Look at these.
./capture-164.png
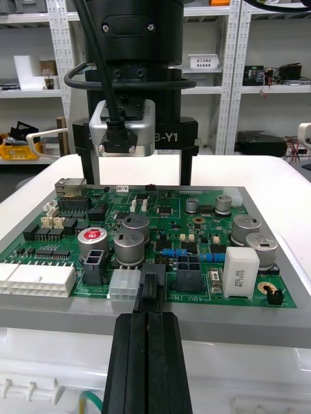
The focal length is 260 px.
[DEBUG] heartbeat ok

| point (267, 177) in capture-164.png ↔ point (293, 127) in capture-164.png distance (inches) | 99.0 |
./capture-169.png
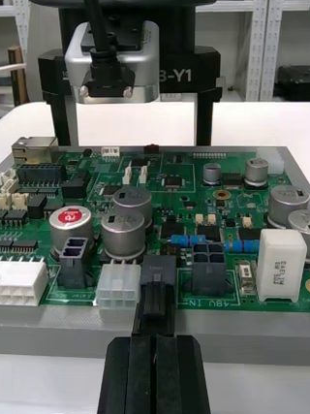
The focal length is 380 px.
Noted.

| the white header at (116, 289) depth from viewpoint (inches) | 5.5 |
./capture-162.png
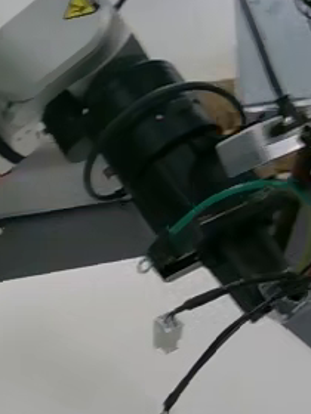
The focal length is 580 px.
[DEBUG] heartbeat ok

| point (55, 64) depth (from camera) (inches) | 16.7 |
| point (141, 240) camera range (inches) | 170.7 |
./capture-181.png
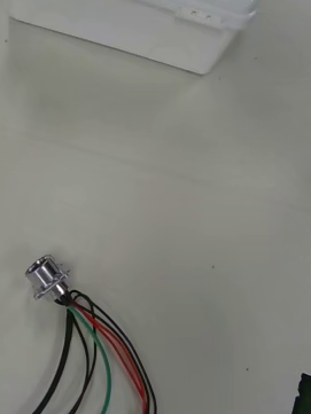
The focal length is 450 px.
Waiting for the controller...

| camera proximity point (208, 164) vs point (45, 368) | point (45, 368) |
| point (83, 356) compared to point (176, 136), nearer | point (83, 356) |
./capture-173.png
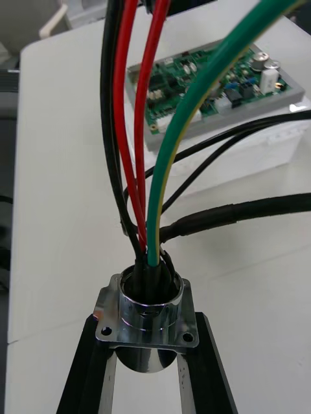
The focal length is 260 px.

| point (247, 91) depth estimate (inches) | 11.7 |
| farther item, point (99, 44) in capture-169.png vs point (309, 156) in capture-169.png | point (309, 156) in capture-169.png |
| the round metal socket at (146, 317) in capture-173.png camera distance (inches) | 3.7 |
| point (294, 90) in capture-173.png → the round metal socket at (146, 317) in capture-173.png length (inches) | 12.3 |
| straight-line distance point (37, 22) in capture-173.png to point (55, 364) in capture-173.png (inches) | 53.2 |
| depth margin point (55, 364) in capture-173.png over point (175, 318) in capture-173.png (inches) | 9.1 |
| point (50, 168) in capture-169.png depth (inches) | 8.9 |
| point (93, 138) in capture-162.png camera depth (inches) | 17.3 |
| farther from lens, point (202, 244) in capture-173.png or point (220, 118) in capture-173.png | point (202, 244) in capture-173.png |
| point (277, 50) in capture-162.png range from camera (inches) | 193.0 |
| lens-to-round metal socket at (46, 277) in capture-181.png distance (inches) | 14.6 |
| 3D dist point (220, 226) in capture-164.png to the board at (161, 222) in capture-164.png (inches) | 1.8 |
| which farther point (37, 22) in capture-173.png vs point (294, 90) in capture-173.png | point (37, 22) in capture-173.png |
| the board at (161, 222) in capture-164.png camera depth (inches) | 8.0 |
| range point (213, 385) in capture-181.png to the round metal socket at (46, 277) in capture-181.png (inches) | 6.6 |
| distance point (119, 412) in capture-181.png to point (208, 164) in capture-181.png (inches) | 10.0 |
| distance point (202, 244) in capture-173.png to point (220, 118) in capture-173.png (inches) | 7.0 |
